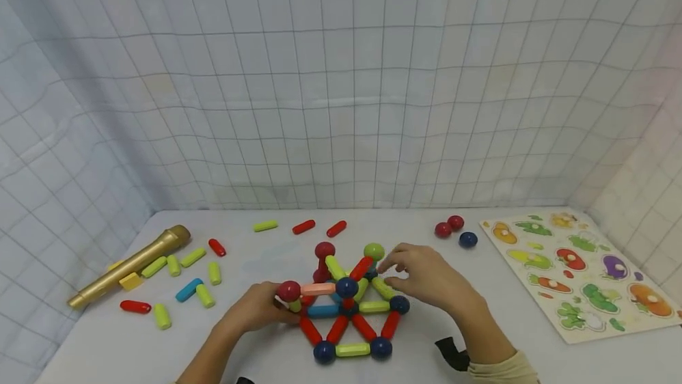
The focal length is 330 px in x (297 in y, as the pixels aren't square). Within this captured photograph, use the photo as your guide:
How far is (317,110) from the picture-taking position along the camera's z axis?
579 mm

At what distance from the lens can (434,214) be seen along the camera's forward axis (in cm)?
74.0

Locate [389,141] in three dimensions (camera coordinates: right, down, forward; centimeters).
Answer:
(9.1, -10.7, 62.8)

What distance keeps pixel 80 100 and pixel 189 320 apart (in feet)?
1.50

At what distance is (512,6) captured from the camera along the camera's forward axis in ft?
1.59

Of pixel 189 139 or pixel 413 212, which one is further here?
pixel 413 212

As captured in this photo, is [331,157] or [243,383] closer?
[243,383]

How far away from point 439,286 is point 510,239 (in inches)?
14.21

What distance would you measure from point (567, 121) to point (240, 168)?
63.5 cm

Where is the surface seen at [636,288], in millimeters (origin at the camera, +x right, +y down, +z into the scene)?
(519, 188, 566)

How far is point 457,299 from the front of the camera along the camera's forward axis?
375 millimetres

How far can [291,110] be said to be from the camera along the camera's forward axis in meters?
0.58

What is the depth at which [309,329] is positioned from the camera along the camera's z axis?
20.05 inches

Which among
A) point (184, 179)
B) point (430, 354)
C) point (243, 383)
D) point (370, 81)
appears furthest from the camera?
point (184, 179)

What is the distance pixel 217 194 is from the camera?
0.74 m

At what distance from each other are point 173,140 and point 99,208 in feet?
0.63

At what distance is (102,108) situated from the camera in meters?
0.58

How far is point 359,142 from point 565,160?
16.57 inches

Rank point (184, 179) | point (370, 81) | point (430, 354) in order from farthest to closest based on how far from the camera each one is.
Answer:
point (184, 179) → point (370, 81) → point (430, 354)

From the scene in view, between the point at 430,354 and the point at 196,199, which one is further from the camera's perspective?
the point at 196,199

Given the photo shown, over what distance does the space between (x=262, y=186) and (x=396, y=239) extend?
12.26 inches

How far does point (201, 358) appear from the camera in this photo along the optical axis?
1.302 feet

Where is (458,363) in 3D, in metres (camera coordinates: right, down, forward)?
(0.159, 0.257, 0.428)
